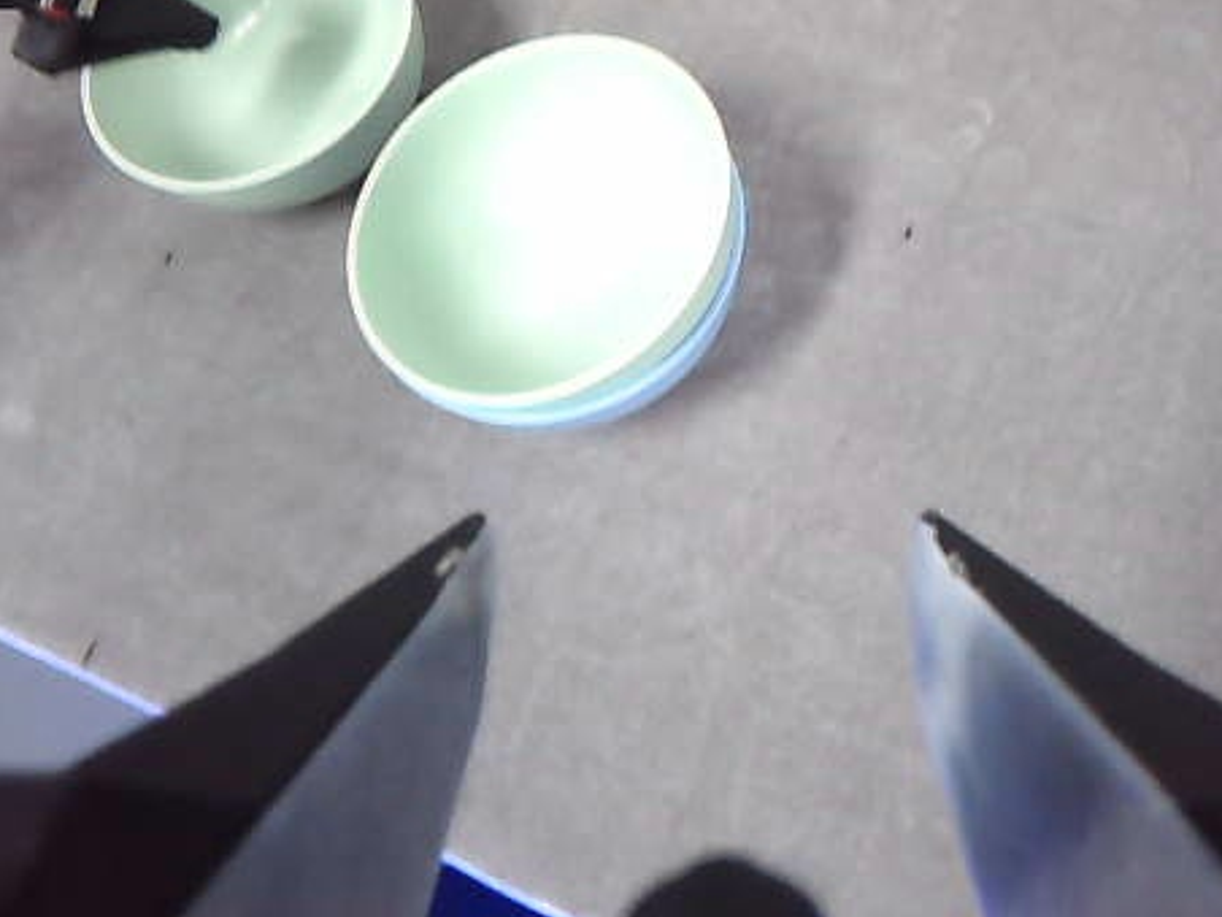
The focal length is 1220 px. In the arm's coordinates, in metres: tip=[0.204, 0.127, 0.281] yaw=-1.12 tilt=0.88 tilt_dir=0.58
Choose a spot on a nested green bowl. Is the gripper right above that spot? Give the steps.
Nested green bowl: pixel (536, 220)
Going straight down, the gripper lands at: (834, 822)
Offset right in the picture ≈ -0.100 m
Offset up in the picture ≈ 0.205 m
Picture right, in the arm's axes = (cos(yaw), sin(yaw)) = (cos(-1.12), sin(-1.12)) = (0.436, -0.900)
Picture up, in the arm's axes = (-sin(yaw), cos(yaw)) = (0.900, 0.436)
Move = offset right · picture right + offset up · picture up = -0.100 · (0.436, -0.900) + 0.205 · (0.900, 0.436) = (0.141, 0.179) m
Target = tip + move = (0.204, 0.127) + (0.141, 0.179) = (0.345, 0.306) m
Length of the move = √(0.141² + 0.179²) = 0.228 m
Lined up (within 0.02 m)? 0.228 ≥ 0.02, so no
